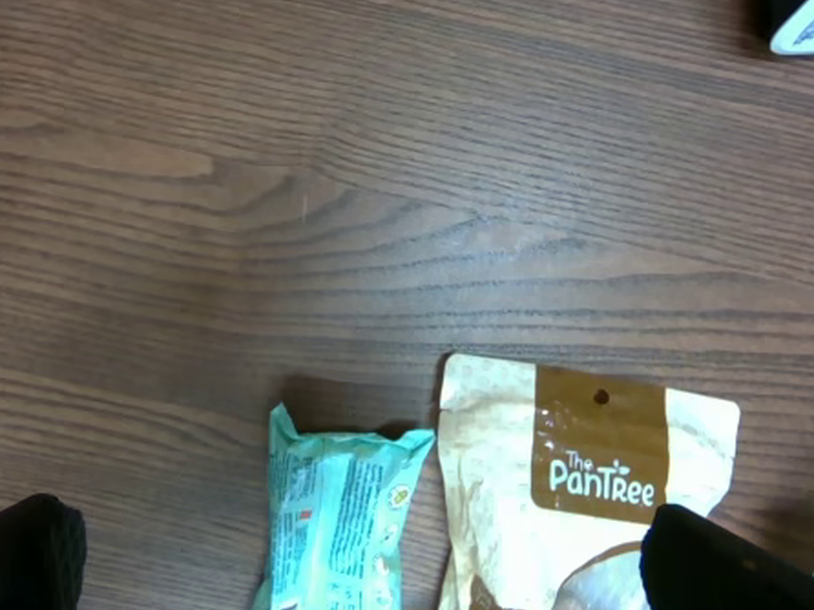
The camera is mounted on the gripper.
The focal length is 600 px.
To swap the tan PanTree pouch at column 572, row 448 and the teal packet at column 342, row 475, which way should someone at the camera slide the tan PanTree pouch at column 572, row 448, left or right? Left.
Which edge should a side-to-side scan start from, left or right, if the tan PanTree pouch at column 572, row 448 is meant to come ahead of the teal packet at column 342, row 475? Right.
